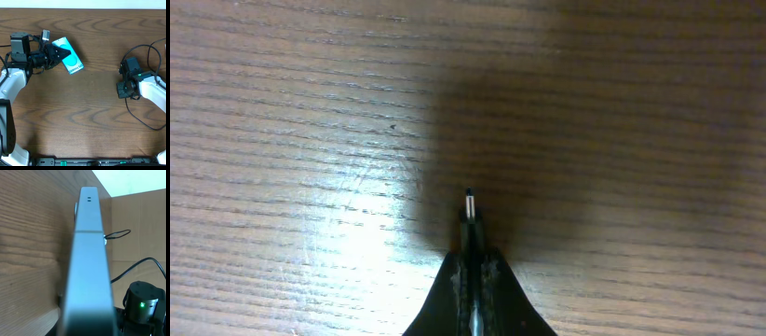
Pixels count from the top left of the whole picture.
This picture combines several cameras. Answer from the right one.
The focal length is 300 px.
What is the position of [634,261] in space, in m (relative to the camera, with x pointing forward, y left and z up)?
(0.095, -0.053, -0.030)

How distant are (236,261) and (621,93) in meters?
0.13

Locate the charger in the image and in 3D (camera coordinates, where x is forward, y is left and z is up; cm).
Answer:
(468,207), at (9.1, -0.1, -1.2)

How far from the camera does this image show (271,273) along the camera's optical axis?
3.94 inches

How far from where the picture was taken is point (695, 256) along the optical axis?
0.307ft

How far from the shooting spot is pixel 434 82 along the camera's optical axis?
82 mm

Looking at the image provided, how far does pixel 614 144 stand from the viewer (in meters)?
0.09

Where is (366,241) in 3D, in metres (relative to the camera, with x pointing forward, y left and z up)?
(0.096, 0.032, -0.024)

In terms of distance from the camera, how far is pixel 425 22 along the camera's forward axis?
0.08m

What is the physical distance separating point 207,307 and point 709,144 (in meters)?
0.17

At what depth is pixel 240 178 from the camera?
92mm

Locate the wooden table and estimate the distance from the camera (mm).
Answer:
(283, 140), 88 mm

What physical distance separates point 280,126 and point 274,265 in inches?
1.85

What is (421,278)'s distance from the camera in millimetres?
99

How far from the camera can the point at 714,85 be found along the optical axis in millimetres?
80

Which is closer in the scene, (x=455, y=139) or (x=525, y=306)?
(x=525, y=306)

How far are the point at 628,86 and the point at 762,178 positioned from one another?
4.9 centimetres

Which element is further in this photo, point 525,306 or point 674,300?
point 674,300
